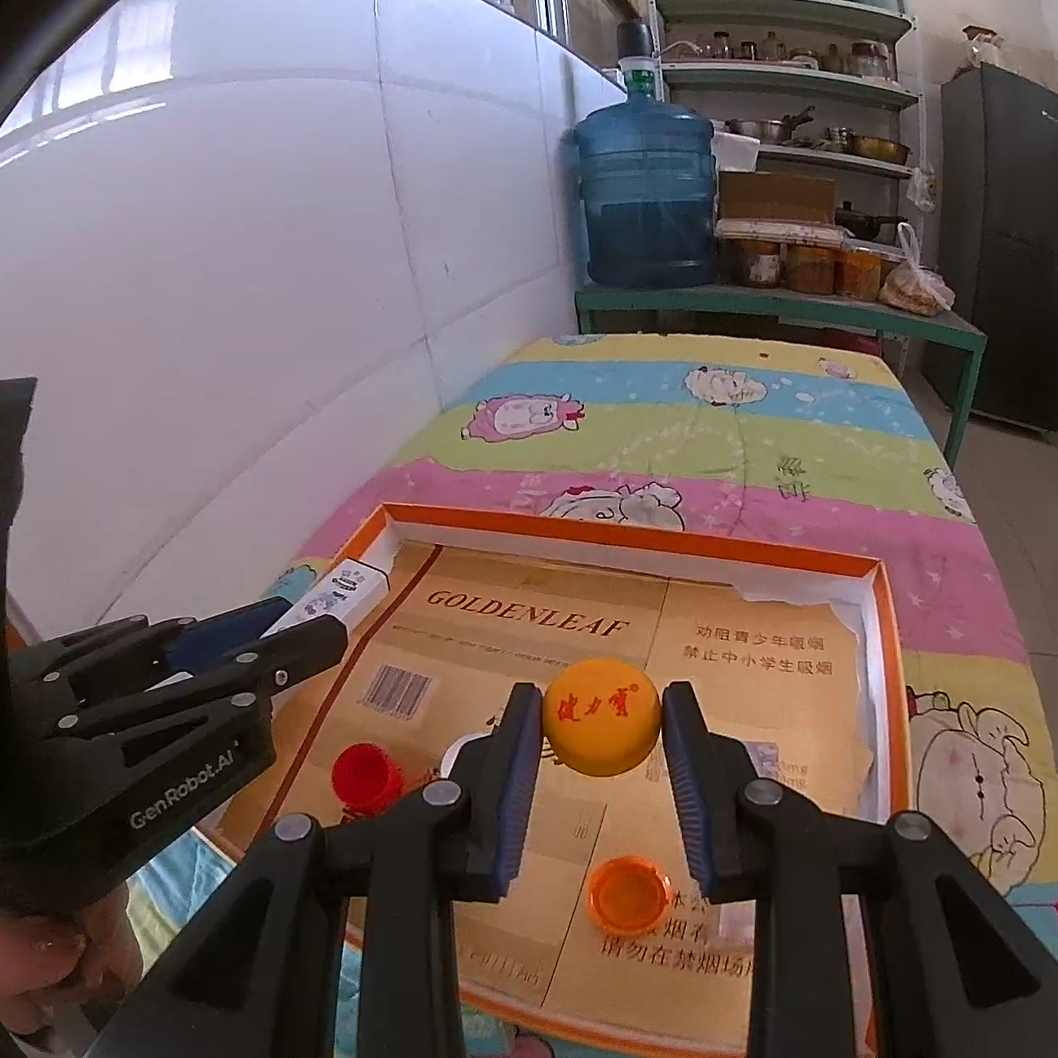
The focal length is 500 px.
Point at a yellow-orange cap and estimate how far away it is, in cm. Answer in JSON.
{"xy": [603, 706], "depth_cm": 11.9}
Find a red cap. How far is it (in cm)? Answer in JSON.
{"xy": [367, 780], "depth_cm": 19.0}
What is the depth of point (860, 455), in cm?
37.3
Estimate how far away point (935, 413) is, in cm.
158.1
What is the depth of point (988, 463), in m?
1.324
